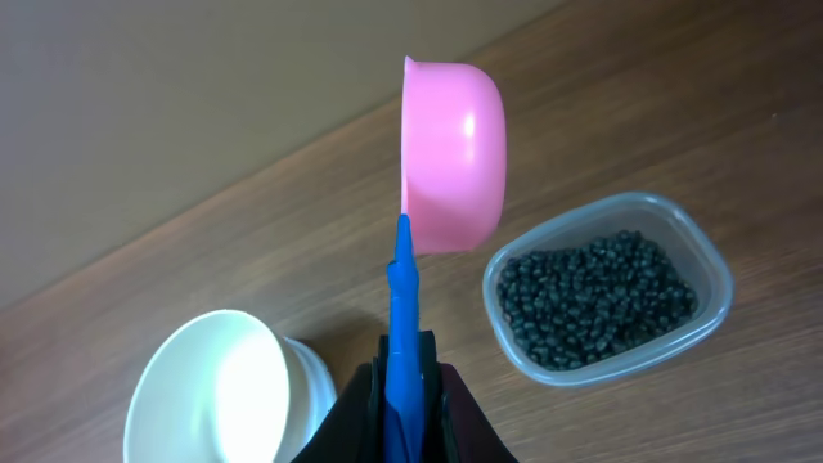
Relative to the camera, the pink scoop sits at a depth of thirteen centimetres.
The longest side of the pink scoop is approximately six centimetres.
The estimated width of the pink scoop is four centimetres.
